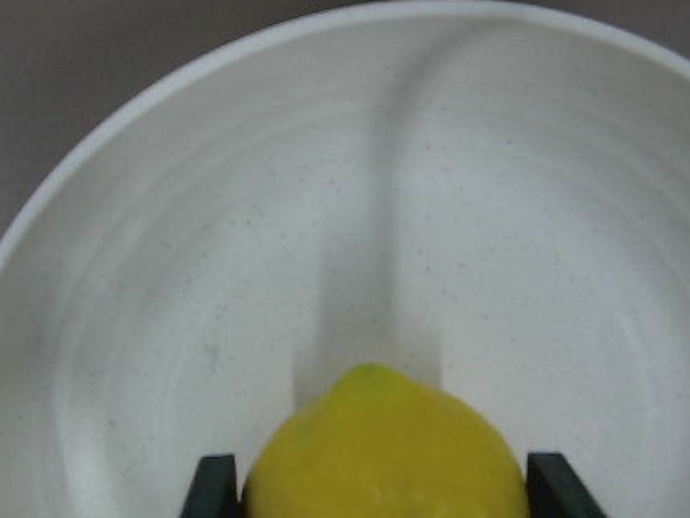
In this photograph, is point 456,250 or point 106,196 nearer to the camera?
point 106,196

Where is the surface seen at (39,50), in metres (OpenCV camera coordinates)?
(-0.065, -0.044, 0.154)

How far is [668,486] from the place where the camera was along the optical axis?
18.3cm

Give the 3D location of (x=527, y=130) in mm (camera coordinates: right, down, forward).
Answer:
(38, -27, 156)

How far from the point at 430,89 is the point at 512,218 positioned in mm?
35

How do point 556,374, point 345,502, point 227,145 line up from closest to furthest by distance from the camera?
point 345,502
point 227,145
point 556,374

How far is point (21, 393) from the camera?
0.157 m

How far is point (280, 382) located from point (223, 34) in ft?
0.257

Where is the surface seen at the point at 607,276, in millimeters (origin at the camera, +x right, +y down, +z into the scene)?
(58, 4, 169)

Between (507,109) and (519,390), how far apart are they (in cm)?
6.5

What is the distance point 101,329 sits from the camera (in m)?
0.162

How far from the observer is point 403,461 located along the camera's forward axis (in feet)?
0.443

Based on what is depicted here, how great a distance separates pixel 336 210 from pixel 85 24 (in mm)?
66

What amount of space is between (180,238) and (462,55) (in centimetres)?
7.0

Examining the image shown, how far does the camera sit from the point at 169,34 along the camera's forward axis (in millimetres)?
155

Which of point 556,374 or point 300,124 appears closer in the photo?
point 300,124

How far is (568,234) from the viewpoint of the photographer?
16.6 centimetres

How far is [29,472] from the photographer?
163mm

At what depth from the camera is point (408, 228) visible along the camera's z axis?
16.4 cm

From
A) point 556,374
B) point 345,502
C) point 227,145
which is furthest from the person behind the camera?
point 556,374

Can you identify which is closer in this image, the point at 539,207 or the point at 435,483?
the point at 435,483

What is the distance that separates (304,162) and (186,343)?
1.92 inches

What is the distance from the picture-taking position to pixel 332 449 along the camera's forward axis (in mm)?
138
